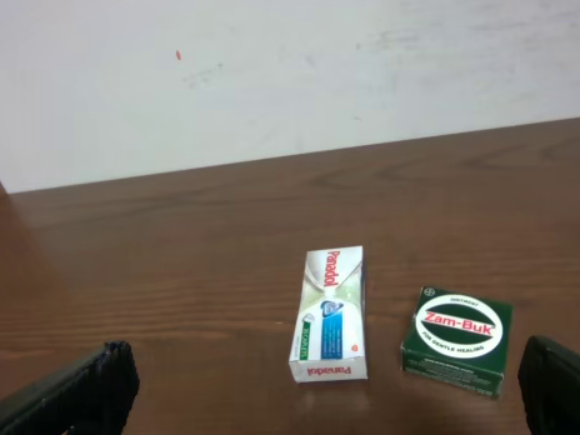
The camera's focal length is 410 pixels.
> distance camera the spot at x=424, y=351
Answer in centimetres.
25.6 cm
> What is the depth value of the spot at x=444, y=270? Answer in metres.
0.348 m
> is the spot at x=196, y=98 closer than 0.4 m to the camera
no
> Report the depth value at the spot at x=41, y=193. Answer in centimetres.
67.0 cm
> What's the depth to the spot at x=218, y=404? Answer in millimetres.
280 mm
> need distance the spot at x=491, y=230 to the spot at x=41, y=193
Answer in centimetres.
66.0 cm
